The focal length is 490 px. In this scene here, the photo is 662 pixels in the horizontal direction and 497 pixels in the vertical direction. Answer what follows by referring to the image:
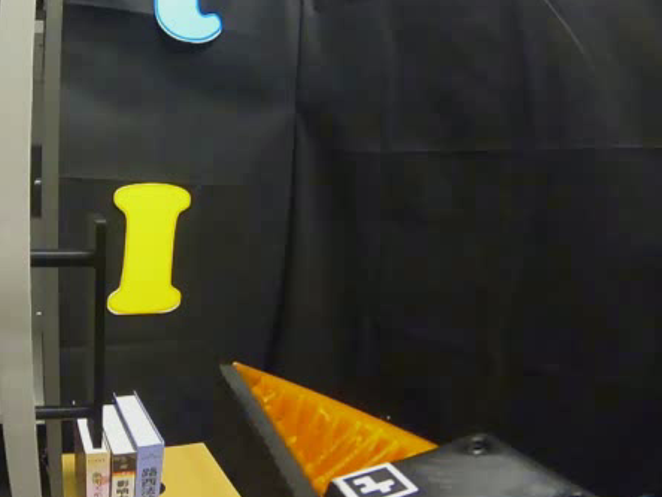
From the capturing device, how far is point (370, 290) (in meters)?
1.018

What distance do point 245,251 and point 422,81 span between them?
57.5cm

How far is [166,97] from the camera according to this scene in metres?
0.921

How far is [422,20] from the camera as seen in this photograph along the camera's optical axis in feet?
2.880

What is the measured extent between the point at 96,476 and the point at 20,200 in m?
0.544

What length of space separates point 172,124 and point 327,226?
440mm

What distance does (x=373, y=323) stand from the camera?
3.318ft

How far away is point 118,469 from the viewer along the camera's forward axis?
53.2 centimetres

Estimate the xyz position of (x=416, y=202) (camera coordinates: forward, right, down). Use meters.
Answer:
(0.935, 0.171, -0.092)

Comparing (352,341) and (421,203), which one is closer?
(421,203)

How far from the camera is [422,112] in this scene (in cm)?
90.9

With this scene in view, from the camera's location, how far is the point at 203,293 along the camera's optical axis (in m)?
1.069

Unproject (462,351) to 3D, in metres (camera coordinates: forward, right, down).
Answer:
(0.863, 0.262, 0.215)

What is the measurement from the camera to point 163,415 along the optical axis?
1.089 metres

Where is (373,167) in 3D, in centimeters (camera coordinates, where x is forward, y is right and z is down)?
(100.2, 9.4, -18.1)

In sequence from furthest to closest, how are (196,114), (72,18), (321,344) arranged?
(321,344)
(196,114)
(72,18)

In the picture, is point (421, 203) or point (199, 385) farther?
point (199, 385)

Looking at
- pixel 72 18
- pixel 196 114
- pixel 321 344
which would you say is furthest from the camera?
pixel 321 344

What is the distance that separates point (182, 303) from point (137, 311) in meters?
0.104

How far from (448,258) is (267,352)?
0.557 m

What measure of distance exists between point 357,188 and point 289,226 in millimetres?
217

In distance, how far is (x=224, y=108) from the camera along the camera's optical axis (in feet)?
3.310
